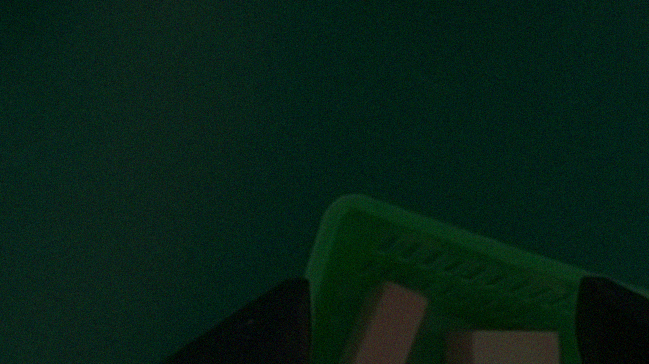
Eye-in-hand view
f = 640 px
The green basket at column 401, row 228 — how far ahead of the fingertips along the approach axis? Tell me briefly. 5.8 cm along the approach axis.
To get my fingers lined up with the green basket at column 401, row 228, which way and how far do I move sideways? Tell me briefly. Best guess: 0.6 cm to the left.
